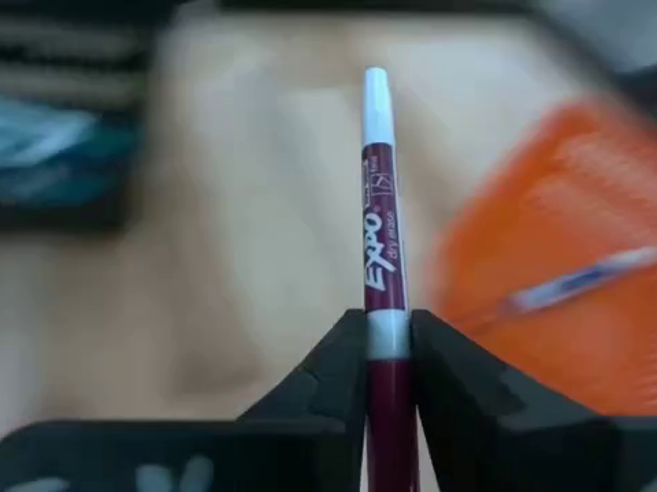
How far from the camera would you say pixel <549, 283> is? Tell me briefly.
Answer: By my estimate, pixel <549, 283> is 204 mm from the camera.
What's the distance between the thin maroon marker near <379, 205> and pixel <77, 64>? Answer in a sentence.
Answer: Taking depth into account, the thin maroon marker near <379, 205> and pixel <77, 64> are 225 mm apart.
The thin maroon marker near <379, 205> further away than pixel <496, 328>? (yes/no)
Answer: No
